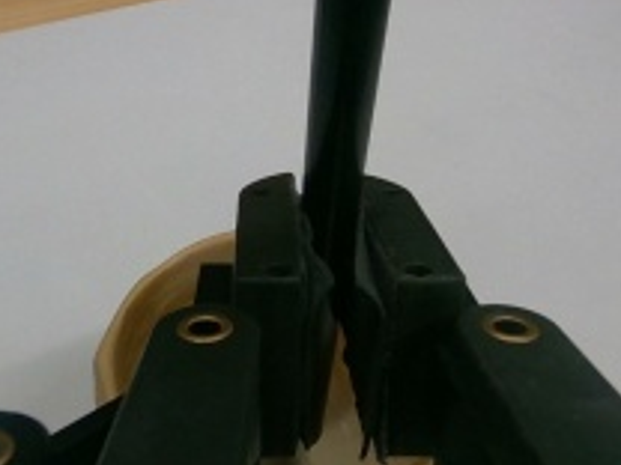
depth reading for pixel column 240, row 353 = 7.0 cm
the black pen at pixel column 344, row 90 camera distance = 8.7 cm
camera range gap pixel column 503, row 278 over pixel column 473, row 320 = 16.7 cm
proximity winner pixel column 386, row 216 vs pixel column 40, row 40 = pixel column 386, row 216
